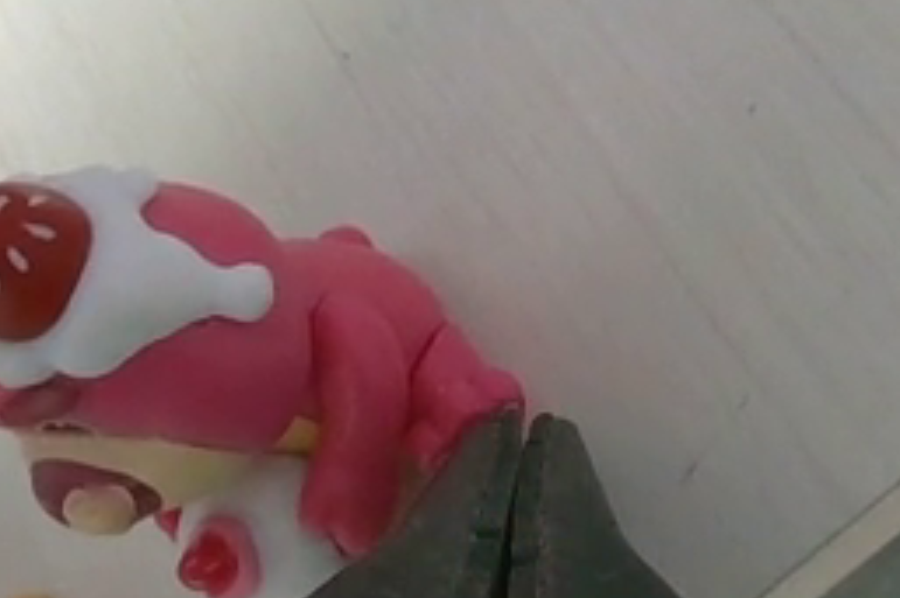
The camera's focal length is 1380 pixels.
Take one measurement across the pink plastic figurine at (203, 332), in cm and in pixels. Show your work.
Actual size ≈ 4.0 cm
Edge pixels: (36, 496), (299, 239)
Apparent size = √((299 − 36)² + (496 − 239)²) = 368 px
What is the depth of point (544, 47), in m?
0.164
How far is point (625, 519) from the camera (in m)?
0.149
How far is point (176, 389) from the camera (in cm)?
12.9
